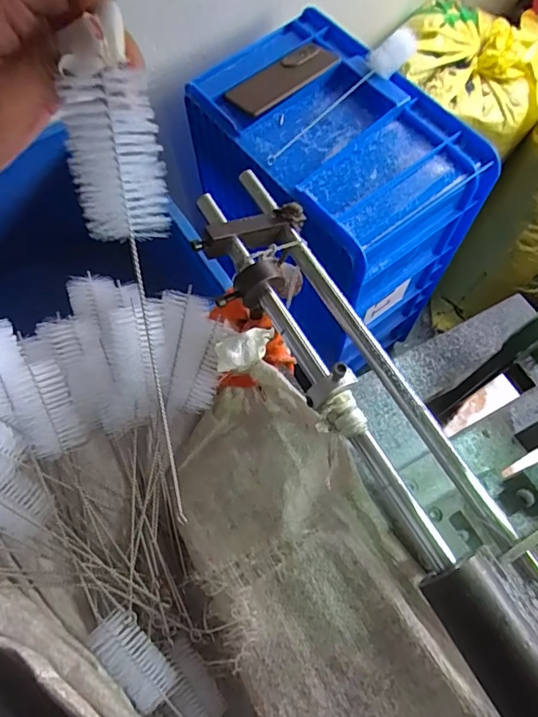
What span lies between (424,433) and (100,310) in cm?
28.3

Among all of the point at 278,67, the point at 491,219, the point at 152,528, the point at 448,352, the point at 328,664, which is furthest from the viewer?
the point at 491,219

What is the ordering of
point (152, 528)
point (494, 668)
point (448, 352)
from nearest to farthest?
1. point (494, 668)
2. point (152, 528)
3. point (448, 352)

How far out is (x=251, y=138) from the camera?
71.1 centimetres

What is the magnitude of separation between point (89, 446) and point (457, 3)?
1.173 metres

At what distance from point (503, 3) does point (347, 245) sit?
0.978 metres

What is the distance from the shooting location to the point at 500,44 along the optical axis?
934 mm

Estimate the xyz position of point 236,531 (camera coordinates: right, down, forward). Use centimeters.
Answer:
(-2.8, 14.7, 42.1)

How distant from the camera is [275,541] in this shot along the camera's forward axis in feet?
1.337

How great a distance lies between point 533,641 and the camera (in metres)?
0.280

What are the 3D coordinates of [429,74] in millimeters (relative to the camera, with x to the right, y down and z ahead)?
(304, -539, 936)

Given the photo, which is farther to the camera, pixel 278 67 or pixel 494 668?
pixel 278 67

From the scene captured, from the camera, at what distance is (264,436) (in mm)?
426

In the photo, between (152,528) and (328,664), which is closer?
(328,664)

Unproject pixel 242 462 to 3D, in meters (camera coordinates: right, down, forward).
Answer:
(-0.022, 0.090, 0.424)

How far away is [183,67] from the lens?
0.897 meters

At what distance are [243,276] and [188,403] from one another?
11.6cm

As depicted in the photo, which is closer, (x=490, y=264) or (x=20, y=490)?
(x=20, y=490)

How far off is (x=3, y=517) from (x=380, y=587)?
11.78 inches

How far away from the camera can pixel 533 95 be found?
0.928 meters

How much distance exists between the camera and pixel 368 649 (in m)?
0.381

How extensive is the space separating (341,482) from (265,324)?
0.498ft

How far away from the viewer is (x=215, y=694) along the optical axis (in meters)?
0.418
